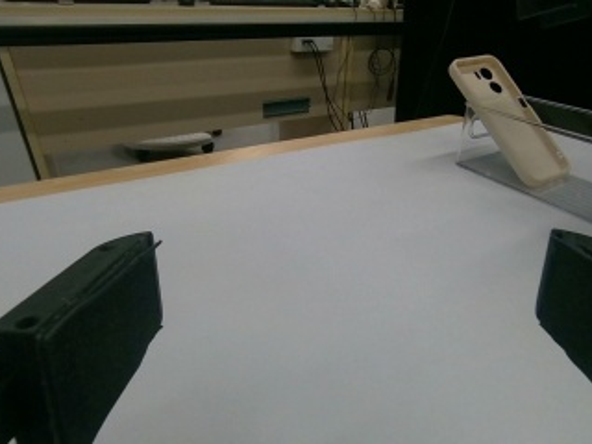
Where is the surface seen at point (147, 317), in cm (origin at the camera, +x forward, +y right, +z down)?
(8.5, -3.1, 2.0)

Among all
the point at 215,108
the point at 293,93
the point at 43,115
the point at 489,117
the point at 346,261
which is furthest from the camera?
the point at 293,93

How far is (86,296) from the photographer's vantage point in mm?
66

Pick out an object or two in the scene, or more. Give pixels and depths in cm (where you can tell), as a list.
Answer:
- clear stand (561, 189)
- beige phone case (513, 124): 42.6 cm

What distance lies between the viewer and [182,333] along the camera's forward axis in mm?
230

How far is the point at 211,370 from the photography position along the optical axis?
20.8 cm

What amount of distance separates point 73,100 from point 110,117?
0.116 m

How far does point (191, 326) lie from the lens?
23.6cm

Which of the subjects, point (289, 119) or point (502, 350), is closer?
point (502, 350)

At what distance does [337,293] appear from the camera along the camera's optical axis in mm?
263

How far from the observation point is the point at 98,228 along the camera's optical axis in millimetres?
330

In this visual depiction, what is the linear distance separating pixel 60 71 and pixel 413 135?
114.1cm

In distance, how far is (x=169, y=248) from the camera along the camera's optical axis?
0.307m

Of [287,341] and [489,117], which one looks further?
[489,117]

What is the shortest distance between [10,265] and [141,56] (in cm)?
119.5

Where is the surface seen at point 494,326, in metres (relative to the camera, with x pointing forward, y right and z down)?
(0.237, 0.120, 0.063)

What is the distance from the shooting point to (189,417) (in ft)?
0.607

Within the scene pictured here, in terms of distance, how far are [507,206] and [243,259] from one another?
259mm
